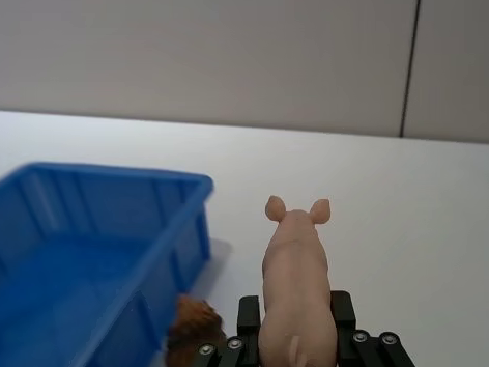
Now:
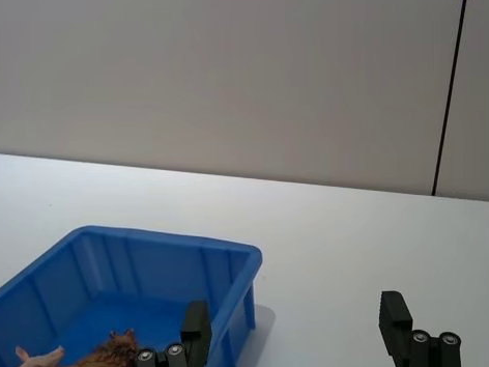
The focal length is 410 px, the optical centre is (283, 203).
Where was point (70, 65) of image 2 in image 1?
[22, 8]
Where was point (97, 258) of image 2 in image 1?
[49, 196]
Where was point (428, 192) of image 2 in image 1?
[395, 134]
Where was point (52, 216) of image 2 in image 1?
[10, 165]
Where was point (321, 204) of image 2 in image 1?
[287, 148]
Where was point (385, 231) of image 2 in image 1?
[350, 171]
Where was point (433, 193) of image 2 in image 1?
[401, 134]
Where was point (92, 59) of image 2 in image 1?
[45, 0]
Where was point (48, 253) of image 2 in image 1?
out of view
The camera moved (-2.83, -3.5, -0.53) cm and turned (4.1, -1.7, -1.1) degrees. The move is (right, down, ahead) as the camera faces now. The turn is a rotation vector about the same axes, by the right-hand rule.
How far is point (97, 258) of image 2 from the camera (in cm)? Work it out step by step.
Match in image 1: (49, 196)
Lens distortion: small
With the camera's turn undone = (49, 196) rotated by (-4.1, 1.7, 1.1) degrees = (65, 221)
Shift in y = 221 - 258 = -37 px
Pixels from centre = 221 - 203 = 18 px
Depth = (focal length * move down - pixels from centre * move ahead) / shift = (410 * (-3.5) - 18 * (-0.53)) / (-37) = (-1435 - (-9.54)) / (-37) = -1425.46 / (-37) = 38.5 cm
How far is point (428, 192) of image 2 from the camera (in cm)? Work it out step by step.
Match in image 1: (395, 134)
Lens distortion: small
With the camera's turn undone = (395, 134) rotated by (-4.1, 1.7, 1.1) degrees = (408, 166)
Shift in y = 166 - 192 = -26 px
Pixels from centre = 166 - 203 = -37 px
Depth = (focal length * move down - pixels from centre * move ahead) / shift = (410 * (-3.5) - (-37) * (-0.53)) / (-26) = (-1435 - 19.61) / (-26) = -1454.61 / (-26) = 55.9 cm
